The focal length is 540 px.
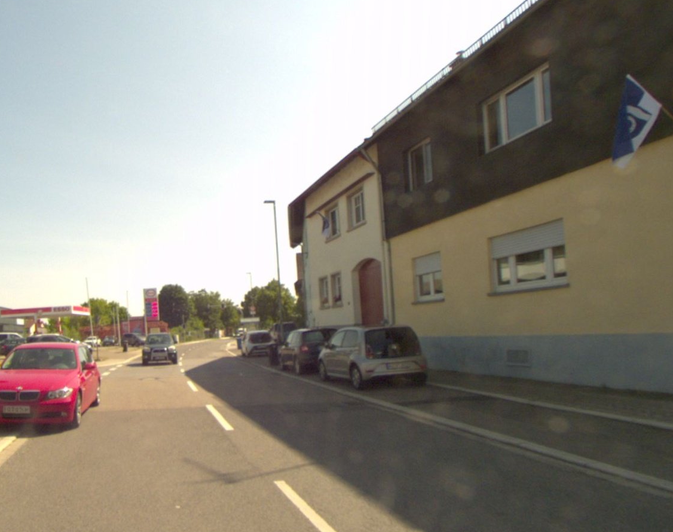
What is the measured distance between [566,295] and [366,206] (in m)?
9.17

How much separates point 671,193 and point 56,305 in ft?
174

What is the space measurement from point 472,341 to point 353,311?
283 inches

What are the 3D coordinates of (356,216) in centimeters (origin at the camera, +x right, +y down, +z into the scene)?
(44, -178, 2207)

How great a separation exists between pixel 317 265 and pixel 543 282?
1301 cm

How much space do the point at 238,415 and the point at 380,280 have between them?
419 inches

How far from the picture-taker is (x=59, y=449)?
703 centimetres

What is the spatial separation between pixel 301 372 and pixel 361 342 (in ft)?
15.9

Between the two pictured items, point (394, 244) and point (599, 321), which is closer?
point (599, 321)

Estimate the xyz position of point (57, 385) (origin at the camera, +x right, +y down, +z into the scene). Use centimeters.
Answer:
(-459, 194, 804)

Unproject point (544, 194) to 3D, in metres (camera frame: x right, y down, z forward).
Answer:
(3.90, -1.35, 13.18)

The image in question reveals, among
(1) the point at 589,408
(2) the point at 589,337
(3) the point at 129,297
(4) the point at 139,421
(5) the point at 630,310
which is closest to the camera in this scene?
(4) the point at 139,421

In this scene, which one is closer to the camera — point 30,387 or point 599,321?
point 30,387

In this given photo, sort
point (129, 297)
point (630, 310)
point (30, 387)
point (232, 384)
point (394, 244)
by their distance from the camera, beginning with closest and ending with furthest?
point (30, 387) → point (630, 310) → point (232, 384) → point (394, 244) → point (129, 297)

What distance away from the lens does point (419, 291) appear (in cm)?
1775

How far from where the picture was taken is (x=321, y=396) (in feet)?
45.2

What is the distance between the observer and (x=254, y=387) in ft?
51.6

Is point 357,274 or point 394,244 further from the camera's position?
point 357,274

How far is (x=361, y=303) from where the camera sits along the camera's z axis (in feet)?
71.7

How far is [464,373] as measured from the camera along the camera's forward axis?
1537cm

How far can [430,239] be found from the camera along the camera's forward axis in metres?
17.0

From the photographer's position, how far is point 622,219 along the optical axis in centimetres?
1156

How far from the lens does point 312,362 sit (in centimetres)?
1719
